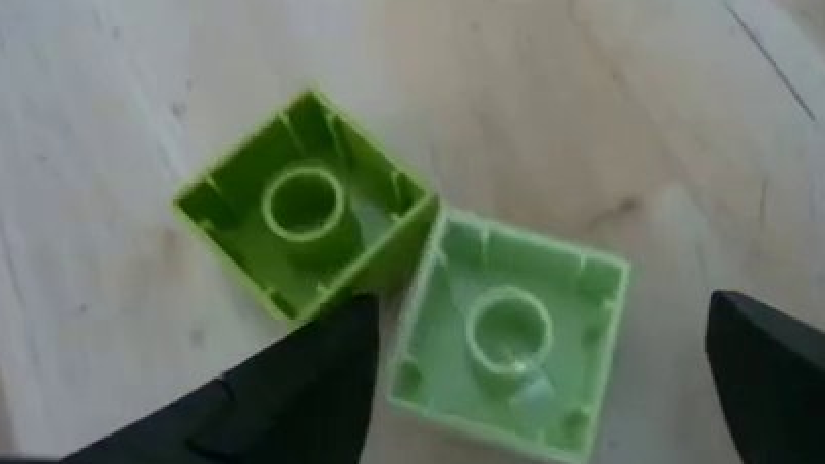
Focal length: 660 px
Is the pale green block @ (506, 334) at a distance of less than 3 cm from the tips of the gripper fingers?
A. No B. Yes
B
